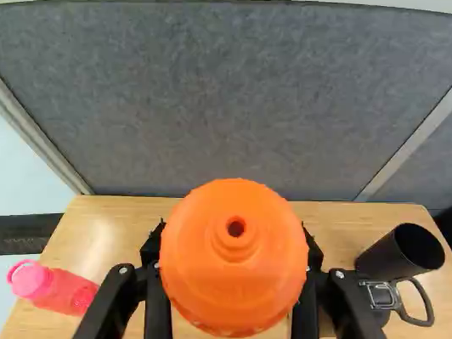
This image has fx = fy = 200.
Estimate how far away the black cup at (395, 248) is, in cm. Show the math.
Physical span ≈ 9.2 cm
Edge pixels: (390, 231), (405, 277)
Apparent span = √((405 − 390)² + (277 − 231)²) = 48 px
Distance from the camera = focal length × physical span ÷ apparent span = 200 × 9.2 ÷ 48 = 38.3 cm
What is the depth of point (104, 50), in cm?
32.7
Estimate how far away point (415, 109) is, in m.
0.399
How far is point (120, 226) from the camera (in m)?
0.556
